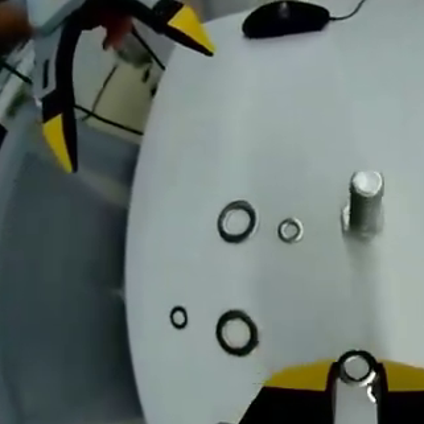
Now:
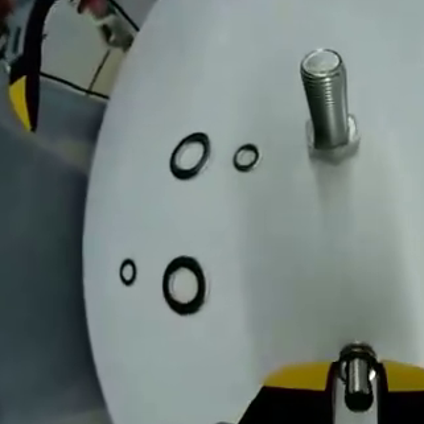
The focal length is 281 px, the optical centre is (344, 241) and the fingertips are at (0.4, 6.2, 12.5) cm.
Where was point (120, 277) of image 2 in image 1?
[170, 321]
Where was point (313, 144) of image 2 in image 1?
[347, 225]
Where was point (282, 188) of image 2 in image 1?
[319, 259]
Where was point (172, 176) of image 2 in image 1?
[220, 238]
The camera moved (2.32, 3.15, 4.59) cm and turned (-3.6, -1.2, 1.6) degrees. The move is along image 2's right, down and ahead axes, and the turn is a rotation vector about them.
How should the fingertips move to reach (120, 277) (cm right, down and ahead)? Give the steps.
In image 1: (170, 321)
Lens distortion: too large to triangulate
Depth by eye: about 15.1 cm
Right of the camera: about -15.9 cm
Down from the camera: about 2.6 cm
From the fingertips = (right, down, depth) - fingertips = (-15.9, 2.6, 15.1) - (0.4, 6.2, 12.5) = (-16.3, -3.6, 2.6) cm
If I closed now, would that point be between the fingertips? no
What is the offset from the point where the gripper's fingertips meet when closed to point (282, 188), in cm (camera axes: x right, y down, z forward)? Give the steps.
In image 1: (319, 259)
Lens distortion: small
Without the rotation = (319, 259) rotated by (3.6, 1.2, -1.6) degrees = (325, 242)
Parallax in y = 242 - 188 = 54 px
Pixels from centre = 242 - 241 = 1 px
Depth = (focal length * move down - pixels from centre * move ahead) / parallax = (281 * 3.15 - 1 * 4.59) / 54 = (885.15 - 4.59) / 54 = 880.56 / 54 = 16.3 cm
Right of the camera: about -3.8 cm
Down from the camera: about -3.2 cm
From the fingertips = (right, down, depth) - fingertips = (-3.8, -3.2, 16.3) - (0.4, 6.2, 12.5) = (-4.2, -9.4, 3.8) cm
If I closed now, would that point be between the fingertips? no
